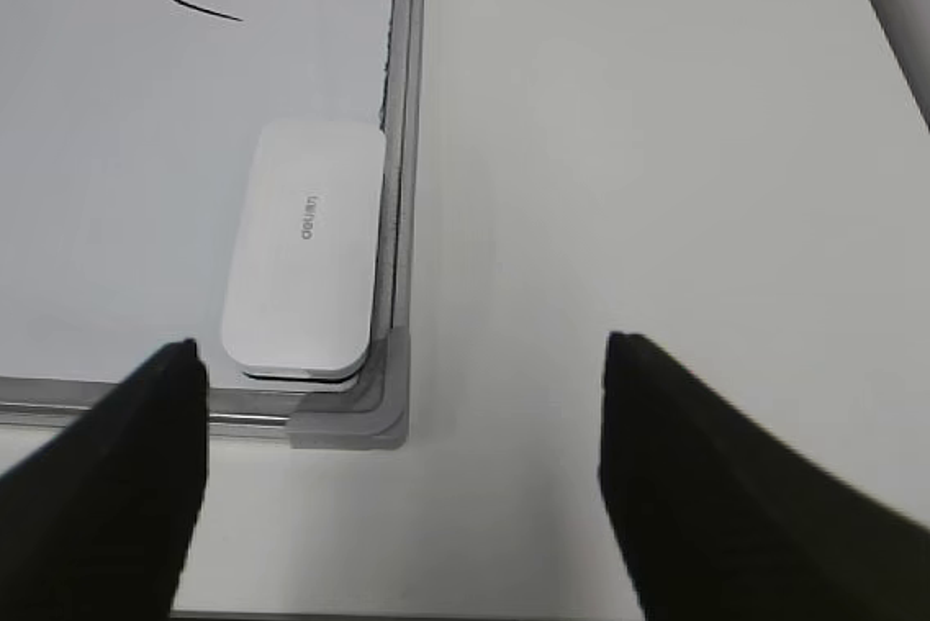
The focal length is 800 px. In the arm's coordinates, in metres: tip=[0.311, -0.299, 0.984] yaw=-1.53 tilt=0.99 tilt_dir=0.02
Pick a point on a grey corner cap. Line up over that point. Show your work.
Grey corner cap: at (354, 418)
Spot straight below the gripper: (372, 592)
Offset right in the picture ≈ -0.008 m
Offset up in the picture ≈ 0.061 m
Picture right, in the arm's axes = (cos(yaw), sin(yaw)) = (cos(-1.53), sin(-1.53)) = (0.041, -0.999)
Picture up, in the arm's axes = (-sin(yaw), cos(yaw)) = (0.999, 0.041)
Move = offset right × picture right + offset up × picture up = -0.008 × (0.041, -0.999) + 0.061 × (0.999, 0.041) = (0.061, 0.010) m
Goal = tip + move = (0.311, -0.299) + (0.061, 0.010) = (0.372, -0.289) m
Distance to move = √(0.061² + 0.010²) = 0.062 m
Lined up before the move (within 0.02 m)? 0.062 ≥ 0.02, so no
